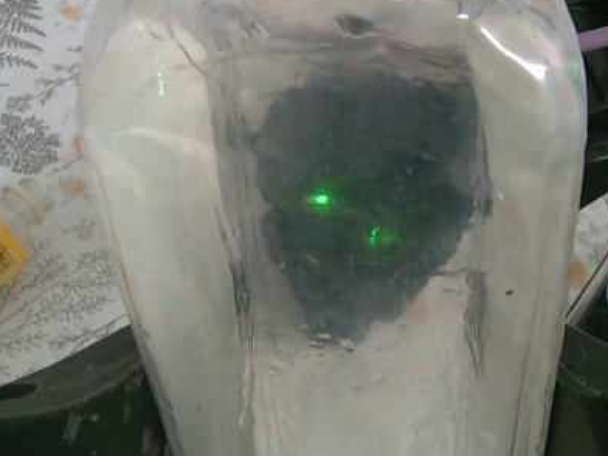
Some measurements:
Tell me if the spot at (211, 354) is nearer to the camera than 40 millimetres. (yes/no)

No

How far away from the viewer does the spot at (602, 301) sit?

Looks like 535 millimetres.

distance camera the spot at (466, 312)

The camera is 77 millimetres from the spot at (466, 312).

In this picture, how far from the camera is the spot at (275, 186)?

I'd estimate 76 millimetres.

the camera and the spot at (442, 379) less than 50 millimetres apart? (yes/no)

No

Depth to the spot at (593, 110), please.

Close to 218 millimetres.

